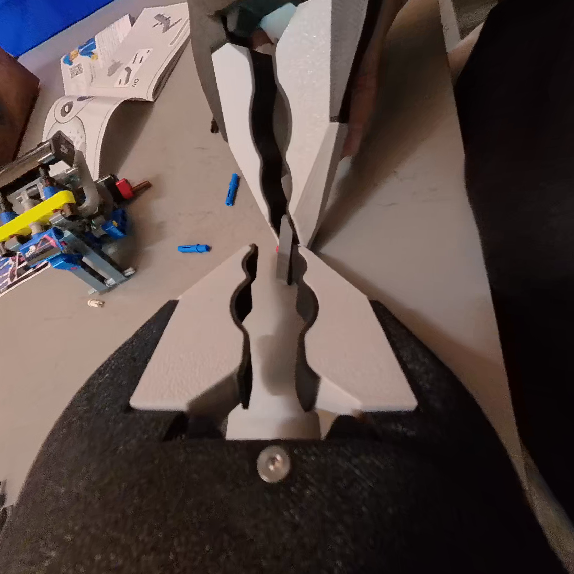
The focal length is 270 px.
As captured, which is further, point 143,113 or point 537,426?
point 143,113

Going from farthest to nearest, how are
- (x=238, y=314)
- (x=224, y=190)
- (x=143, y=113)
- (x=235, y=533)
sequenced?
1. (x=143, y=113)
2. (x=224, y=190)
3. (x=238, y=314)
4. (x=235, y=533)

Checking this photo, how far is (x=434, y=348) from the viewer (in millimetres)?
129

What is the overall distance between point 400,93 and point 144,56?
0.891 ft

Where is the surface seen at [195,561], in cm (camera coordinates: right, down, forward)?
(-1.3, 3.9, 4.1)

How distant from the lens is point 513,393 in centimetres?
12.5

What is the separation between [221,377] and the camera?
0.228 ft

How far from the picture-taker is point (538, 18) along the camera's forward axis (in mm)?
132

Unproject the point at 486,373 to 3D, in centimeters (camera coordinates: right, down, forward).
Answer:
(8.4, 3.6, 12.0)

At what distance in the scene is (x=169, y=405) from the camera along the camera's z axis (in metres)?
0.063

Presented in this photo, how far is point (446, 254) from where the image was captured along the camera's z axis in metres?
0.137

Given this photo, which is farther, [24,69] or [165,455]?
[24,69]

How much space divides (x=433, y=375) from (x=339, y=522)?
43 mm

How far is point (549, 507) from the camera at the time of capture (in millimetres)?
154

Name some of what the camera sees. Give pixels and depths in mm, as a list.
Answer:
- dark clothing [531,268]: 116 mm
- small red plastic peg [125,188]: 216 mm
- open white paper instruction booklet [127,68]: 273 mm
- grey tabletop [39,356]: 209 mm

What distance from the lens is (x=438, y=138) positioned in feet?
0.506

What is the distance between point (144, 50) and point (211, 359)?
364 mm

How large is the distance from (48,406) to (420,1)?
0.385 metres
